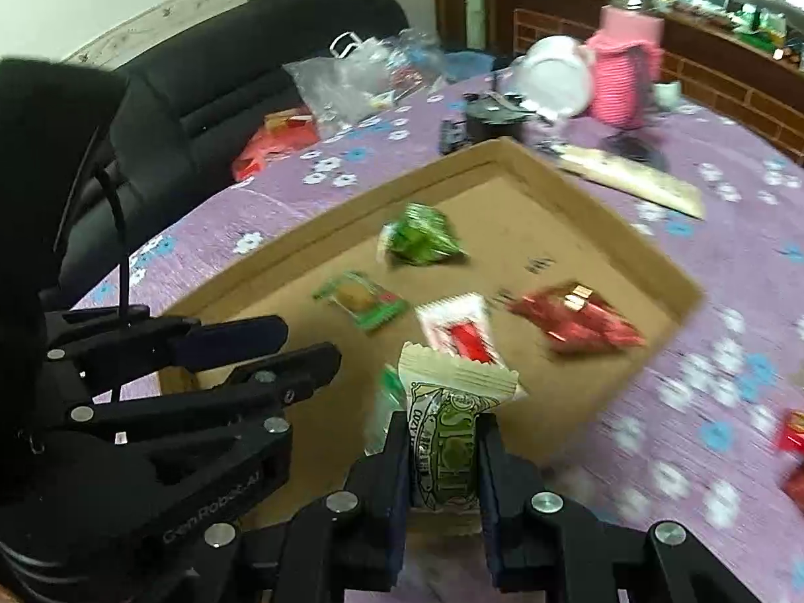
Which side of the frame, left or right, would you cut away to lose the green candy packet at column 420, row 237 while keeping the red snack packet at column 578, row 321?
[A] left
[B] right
A
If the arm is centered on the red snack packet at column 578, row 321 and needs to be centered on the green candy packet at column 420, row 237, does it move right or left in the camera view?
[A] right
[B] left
B
